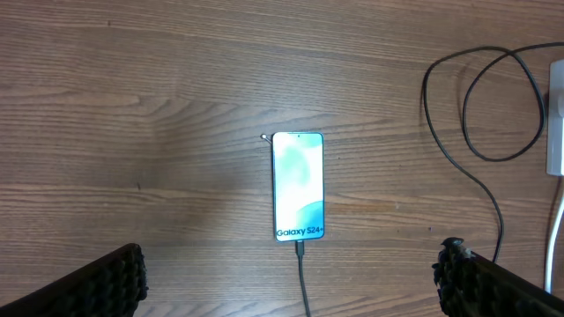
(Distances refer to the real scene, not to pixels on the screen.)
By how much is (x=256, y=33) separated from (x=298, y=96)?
0.353 ft

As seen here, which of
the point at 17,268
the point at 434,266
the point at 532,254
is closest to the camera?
the point at 17,268

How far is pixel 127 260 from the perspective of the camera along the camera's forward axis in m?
0.085

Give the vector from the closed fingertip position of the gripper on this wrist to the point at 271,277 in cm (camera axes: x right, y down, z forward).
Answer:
(-1.5, 14.1, 32.6)

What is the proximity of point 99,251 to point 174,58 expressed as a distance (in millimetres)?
275

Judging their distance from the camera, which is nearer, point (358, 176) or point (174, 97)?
point (174, 97)

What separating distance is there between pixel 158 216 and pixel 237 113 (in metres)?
0.178

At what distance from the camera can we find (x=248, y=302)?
1.361 feet

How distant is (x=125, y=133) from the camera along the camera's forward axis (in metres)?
0.377

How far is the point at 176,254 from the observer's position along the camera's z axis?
39.3cm

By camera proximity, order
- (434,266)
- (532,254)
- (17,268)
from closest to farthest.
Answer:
(17,268)
(434,266)
(532,254)

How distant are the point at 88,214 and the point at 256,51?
31.5 centimetres

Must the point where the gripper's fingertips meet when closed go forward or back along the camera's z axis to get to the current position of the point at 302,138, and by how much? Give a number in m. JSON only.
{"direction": "forward", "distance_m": 0.319}

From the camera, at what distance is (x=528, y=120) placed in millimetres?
507

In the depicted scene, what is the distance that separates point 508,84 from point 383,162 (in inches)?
10.91

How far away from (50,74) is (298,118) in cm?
32.6

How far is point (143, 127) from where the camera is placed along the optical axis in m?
0.381

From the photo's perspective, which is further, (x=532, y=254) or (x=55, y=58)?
(x=532, y=254)

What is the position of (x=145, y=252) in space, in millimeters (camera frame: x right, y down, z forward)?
(-185, 126, 386)

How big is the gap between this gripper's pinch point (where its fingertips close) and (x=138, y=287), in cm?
4.7

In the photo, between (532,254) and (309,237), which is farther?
(532,254)

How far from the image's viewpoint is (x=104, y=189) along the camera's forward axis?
374 millimetres

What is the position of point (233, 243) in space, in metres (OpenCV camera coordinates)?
(-0.070, 0.120, 0.409)

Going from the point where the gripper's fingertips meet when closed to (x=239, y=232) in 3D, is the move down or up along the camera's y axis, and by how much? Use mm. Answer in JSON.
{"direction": "down", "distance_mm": 71}

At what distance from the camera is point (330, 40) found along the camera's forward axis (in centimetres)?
43.0

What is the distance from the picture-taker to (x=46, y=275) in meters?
0.363

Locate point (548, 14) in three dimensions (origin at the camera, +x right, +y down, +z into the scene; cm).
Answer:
(47.5, -25.9, 51.0)
